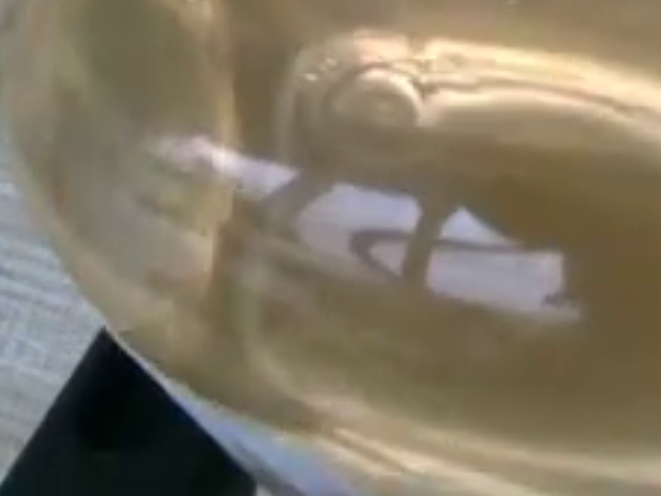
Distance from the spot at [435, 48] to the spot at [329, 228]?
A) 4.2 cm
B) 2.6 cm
A)
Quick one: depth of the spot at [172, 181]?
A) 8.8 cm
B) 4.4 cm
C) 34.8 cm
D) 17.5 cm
D)
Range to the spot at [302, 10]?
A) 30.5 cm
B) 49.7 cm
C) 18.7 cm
C)
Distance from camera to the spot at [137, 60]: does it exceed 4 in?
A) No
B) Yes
B)
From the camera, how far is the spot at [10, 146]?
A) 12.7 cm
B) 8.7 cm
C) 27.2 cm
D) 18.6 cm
D)
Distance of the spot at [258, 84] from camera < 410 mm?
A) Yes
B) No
A)
